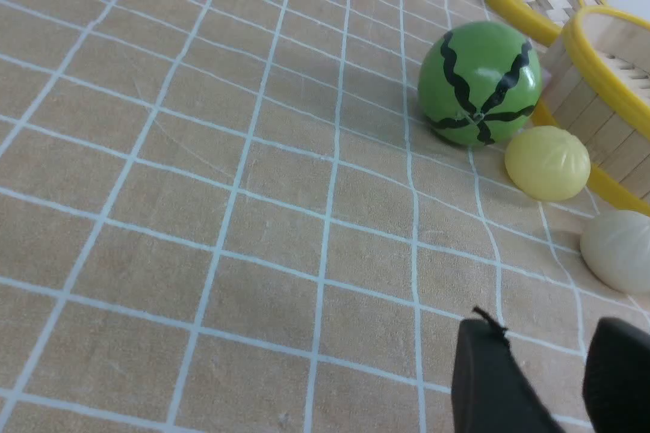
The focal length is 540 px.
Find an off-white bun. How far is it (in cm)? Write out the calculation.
Position in the image: (627, 251)
Edges: (607, 285), (647, 216)
Size in the image = sqrt((647 - 607)**2 + (285 - 216)**2) = 80 px
True size ~ 4.6 cm
Distance from the camera = focal length * true size / size in the image = 540 * 4.6 / 80 = 31.1 cm
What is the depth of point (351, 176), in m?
0.304
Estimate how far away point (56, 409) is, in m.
0.175
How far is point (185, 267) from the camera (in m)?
0.226
